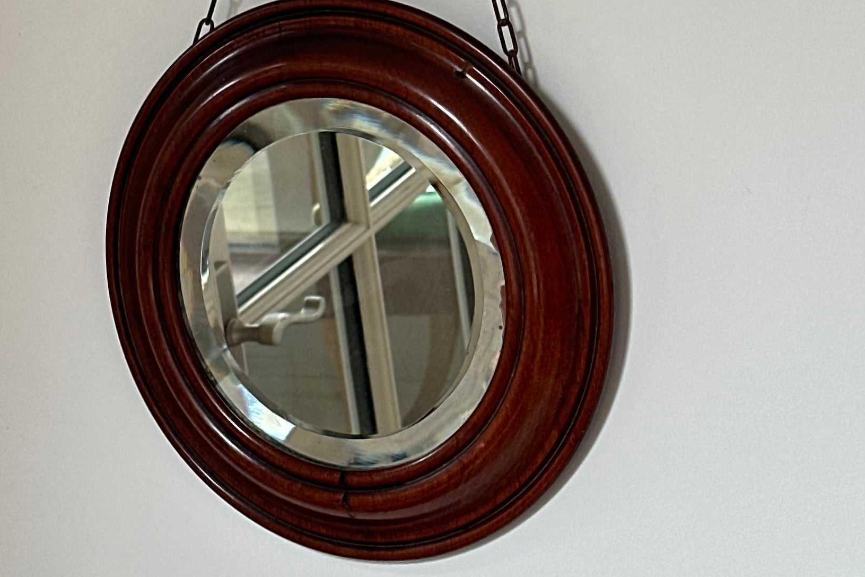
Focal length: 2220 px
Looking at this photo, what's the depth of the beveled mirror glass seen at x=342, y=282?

Roughly 107.9 cm

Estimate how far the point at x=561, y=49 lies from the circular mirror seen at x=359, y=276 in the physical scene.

Roughly 14.7 cm

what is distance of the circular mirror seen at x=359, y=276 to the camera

Roughly 107.5 cm

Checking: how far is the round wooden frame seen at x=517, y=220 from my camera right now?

Roughly 104.3 cm

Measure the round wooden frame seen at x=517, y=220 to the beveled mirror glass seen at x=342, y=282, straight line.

Roughly 9.6 cm

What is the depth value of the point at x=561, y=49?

Roughly 106.1 cm

